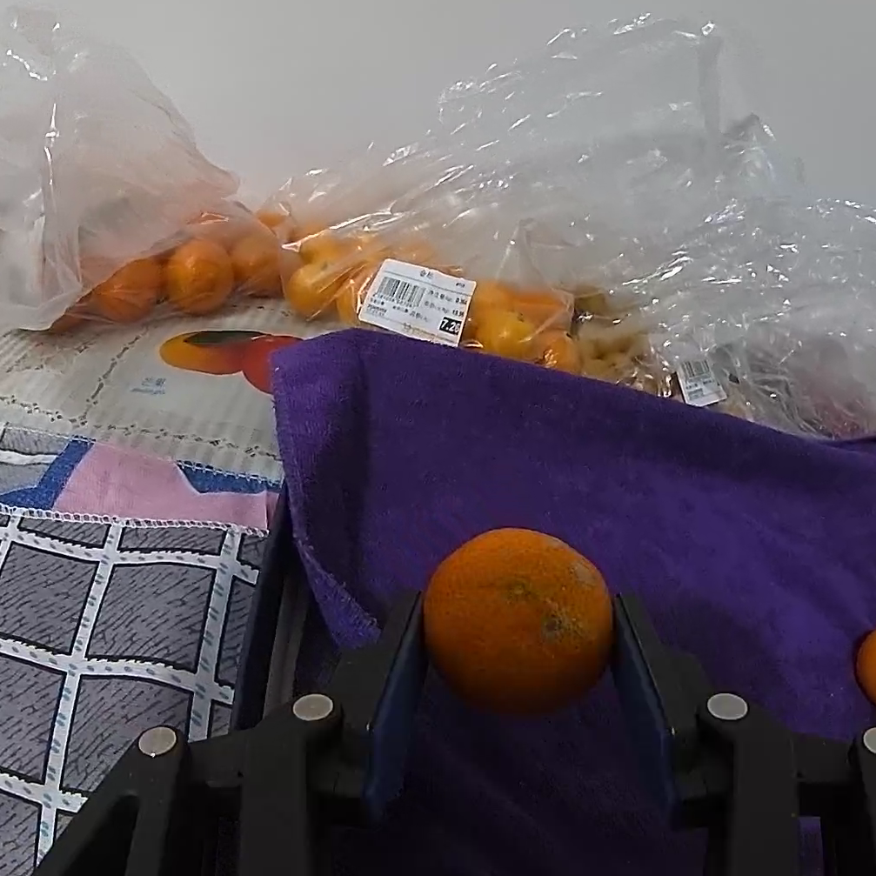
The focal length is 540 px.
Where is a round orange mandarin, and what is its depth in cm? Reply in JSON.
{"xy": [519, 618], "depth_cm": 9.8}
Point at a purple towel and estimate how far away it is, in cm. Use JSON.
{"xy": [615, 456], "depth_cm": 23.0}
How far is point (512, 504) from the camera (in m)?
0.199
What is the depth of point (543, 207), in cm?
26.2
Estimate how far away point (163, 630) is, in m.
0.117
